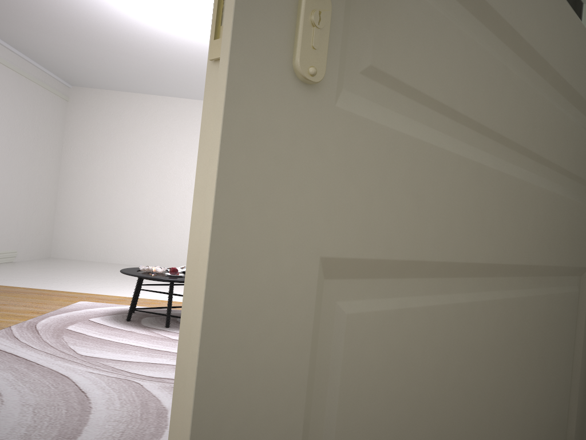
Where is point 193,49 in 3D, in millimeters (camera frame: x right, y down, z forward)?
(-1587, -2266, 6726)

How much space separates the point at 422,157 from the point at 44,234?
32.4ft

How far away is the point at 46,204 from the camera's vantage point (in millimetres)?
9023

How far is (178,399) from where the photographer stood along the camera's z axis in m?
0.36

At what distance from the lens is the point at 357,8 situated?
0.44 m

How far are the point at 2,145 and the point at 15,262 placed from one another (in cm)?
191

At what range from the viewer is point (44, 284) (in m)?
6.23

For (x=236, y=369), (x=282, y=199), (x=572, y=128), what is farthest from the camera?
(x=572, y=128)

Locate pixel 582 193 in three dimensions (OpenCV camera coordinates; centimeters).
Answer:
(55, -5, 103)

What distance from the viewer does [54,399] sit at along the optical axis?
2.55 m

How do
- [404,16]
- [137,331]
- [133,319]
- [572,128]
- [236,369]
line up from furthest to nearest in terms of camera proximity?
[133,319] > [137,331] > [572,128] > [404,16] > [236,369]

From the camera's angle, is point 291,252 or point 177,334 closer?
point 291,252

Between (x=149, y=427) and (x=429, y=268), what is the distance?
217 centimetres

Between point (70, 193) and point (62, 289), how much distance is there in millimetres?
4019

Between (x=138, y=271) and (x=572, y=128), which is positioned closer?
(x=572, y=128)

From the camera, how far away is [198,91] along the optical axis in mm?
8933

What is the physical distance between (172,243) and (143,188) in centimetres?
116

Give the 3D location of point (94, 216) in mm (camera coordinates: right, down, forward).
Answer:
(-4089, -69, 9459)

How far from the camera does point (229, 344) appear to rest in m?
0.35

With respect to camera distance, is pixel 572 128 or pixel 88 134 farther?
pixel 88 134

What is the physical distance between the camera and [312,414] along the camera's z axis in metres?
0.43

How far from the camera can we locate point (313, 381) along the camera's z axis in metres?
0.43

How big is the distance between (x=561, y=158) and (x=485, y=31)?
35 cm
